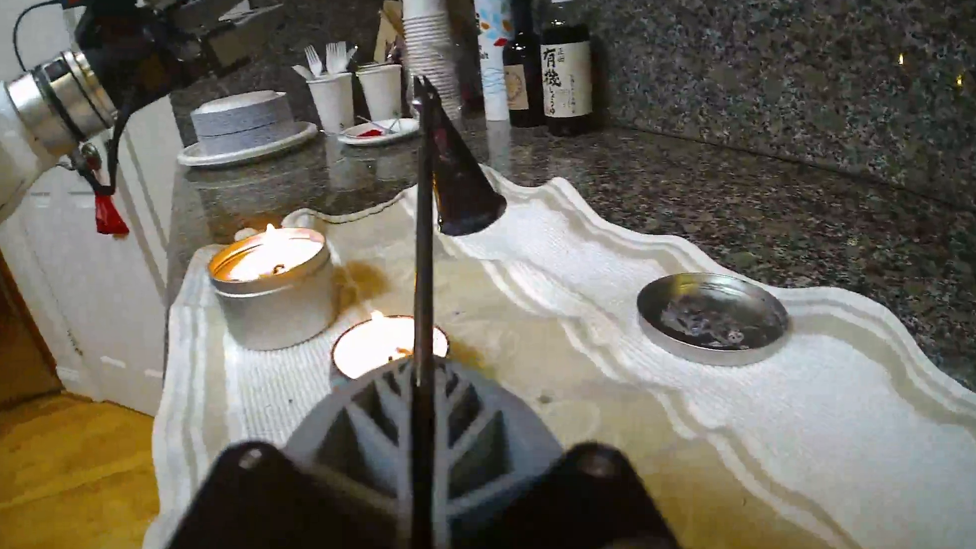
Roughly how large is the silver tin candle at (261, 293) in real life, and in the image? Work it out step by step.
True size: about 7.6 cm
Edges: (221, 309), (334, 266)
Size in pixels = sqrt((334 - 221)^2 + (309 - 266)^2) = 121 px
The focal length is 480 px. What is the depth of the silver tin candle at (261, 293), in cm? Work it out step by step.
Depth = focal length * true size / size in pixels = 480 * 7.6 / 121 = 30.1 cm
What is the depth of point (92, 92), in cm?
35.7
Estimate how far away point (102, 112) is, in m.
0.37
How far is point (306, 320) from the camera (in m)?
0.30
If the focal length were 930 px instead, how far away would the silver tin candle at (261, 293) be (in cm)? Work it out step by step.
Depth = focal length * true size / size in pixels = 930 * 7.6 / 121 = 58.4 cm
